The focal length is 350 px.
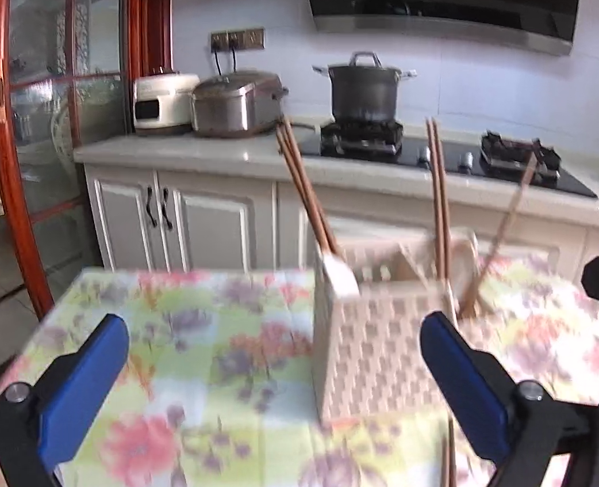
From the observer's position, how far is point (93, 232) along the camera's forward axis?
4.598 feet

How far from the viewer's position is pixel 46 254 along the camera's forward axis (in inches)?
45.84

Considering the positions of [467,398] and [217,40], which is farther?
[217,40]

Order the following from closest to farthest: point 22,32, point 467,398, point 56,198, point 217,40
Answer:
point 467,398, point 22,32, point 56,198, point 217,40

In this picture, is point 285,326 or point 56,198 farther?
point 56,198

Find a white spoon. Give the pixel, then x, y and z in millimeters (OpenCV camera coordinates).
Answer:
[342,274], at (28, 20, 227)

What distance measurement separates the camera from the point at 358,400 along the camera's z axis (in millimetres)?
272

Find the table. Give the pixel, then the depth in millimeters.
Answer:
[184, 415], 287 millimeters

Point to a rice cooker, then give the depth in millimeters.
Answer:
(236, 104), 1011 millimeters

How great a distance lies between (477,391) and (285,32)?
1.404m

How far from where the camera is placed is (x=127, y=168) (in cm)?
98.9

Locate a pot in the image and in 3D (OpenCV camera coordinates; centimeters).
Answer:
(363, 87), at (17.2, -40.6, 85.8)

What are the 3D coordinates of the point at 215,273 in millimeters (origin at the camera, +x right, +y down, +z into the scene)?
(-124, 46, 517)

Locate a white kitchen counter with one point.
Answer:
[184,153]

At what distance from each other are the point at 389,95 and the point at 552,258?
23.32 inches

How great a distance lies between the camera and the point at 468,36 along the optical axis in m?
0.907

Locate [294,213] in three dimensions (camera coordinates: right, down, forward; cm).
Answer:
(-1.1, -7.2, 84.2)

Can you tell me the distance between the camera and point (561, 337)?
1.204ft

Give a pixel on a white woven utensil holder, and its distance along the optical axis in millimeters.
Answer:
[368, 346], 242 millimeters

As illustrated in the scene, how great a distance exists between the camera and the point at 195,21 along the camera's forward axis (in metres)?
1.294

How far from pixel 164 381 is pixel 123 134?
1446 mm

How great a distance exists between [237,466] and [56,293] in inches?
54.53

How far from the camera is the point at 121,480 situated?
0.212 m
